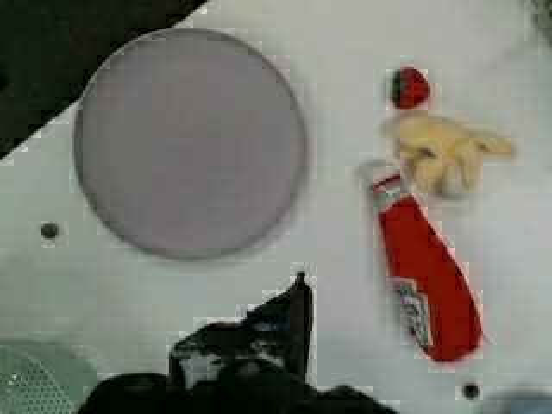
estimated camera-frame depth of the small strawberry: 55 cm
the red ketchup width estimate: 6 cm
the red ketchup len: 20 cm
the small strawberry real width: 4 cm
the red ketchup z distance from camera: 53 cm
